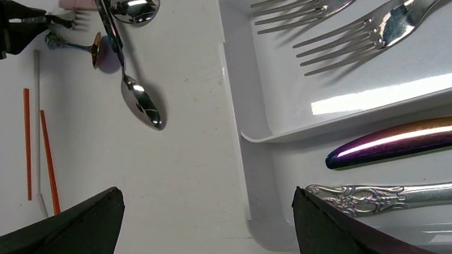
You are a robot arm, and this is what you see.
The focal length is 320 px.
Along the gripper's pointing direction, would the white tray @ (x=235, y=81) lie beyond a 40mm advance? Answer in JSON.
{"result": true}
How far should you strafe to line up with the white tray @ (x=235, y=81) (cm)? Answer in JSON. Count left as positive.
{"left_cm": -1.5}
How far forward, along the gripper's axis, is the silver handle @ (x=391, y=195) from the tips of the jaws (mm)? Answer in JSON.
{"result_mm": 17}
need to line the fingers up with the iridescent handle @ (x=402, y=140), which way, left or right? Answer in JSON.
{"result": "right"}
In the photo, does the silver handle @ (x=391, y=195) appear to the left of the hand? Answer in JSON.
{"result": false}
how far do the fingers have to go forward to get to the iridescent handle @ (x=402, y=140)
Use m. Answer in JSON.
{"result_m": 0.035}
